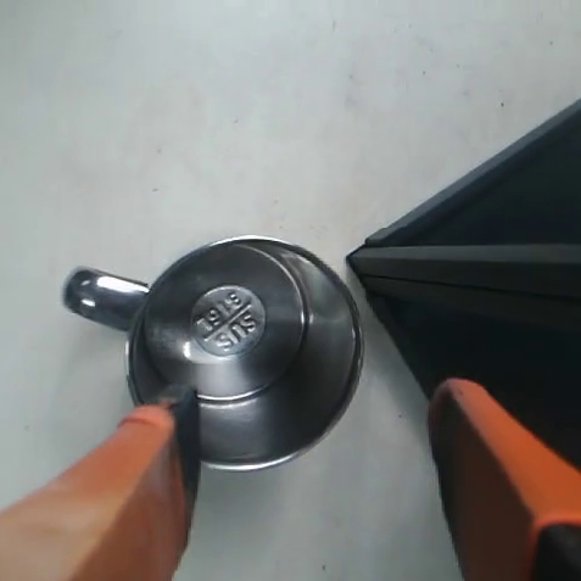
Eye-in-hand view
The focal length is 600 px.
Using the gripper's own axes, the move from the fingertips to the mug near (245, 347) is 0.04 m to the left, 0.06 m down and 0.15 m forward.
